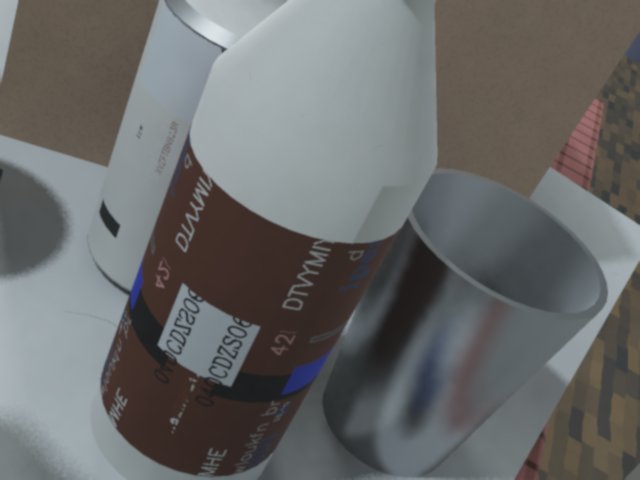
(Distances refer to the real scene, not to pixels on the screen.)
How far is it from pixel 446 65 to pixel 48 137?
0.19 m

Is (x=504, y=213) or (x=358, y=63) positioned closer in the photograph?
(x=358, y=63)

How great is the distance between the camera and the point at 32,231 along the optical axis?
35.2 cm

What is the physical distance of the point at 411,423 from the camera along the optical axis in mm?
303

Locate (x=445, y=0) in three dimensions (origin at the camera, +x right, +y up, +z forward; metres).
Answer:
(0.055, 0.105, 0.368)

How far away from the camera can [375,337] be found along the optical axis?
298 millimetres

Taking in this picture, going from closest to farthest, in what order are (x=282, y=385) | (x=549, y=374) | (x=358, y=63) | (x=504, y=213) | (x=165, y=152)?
(x=358, y=63), (x=282, y=385), (x=165, y=152), (x=504, y=213), (x=549, y=374)

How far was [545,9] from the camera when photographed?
1.223ft

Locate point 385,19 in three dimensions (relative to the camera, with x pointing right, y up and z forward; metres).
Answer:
(0.016, 0.053, 0.201)

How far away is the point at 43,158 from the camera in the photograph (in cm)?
39.4

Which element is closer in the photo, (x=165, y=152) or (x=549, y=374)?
(x=165, y=152)

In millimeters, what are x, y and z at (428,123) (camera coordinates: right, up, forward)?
(28, 30, 219)

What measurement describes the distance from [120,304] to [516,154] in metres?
0.21

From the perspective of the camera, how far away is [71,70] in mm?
378

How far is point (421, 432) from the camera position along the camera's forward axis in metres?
0.31

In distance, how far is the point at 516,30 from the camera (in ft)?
1.24

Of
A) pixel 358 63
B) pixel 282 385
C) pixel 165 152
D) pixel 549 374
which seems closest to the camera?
pixel 358 63

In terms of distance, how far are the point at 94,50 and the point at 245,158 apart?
0.19 metres

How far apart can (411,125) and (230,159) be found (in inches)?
1.83

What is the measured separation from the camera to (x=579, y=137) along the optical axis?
714 mm

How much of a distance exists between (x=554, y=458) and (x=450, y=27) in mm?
1511

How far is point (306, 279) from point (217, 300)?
0.03 metres
